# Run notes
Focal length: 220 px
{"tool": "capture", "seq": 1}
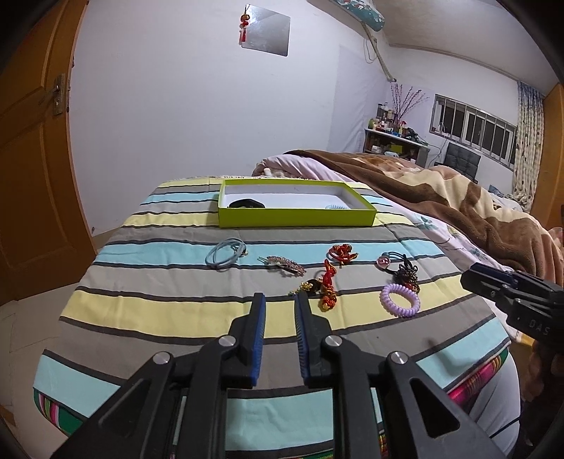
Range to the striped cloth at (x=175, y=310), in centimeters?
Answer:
19.4 cm
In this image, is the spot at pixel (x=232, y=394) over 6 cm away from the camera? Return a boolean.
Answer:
True
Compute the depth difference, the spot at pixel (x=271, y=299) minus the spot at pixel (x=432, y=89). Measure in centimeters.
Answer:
-139.7 cm
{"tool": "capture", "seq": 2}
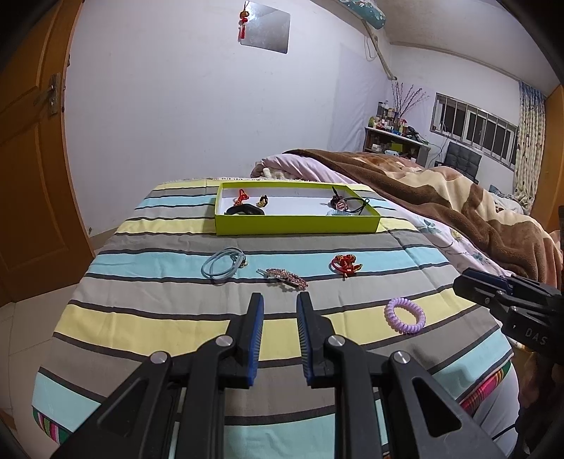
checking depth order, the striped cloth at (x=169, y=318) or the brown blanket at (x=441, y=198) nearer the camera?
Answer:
The striped cloth
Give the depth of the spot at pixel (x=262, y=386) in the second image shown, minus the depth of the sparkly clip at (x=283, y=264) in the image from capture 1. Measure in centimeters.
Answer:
-12.5 cm
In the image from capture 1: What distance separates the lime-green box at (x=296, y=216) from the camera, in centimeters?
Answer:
34.3 cm
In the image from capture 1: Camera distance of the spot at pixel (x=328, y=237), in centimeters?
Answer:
33.8 cm
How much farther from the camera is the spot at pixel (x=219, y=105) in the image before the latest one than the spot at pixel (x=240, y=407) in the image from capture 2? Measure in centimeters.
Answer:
101.0 cm
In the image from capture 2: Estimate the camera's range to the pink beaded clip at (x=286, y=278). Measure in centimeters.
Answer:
25.1 cm
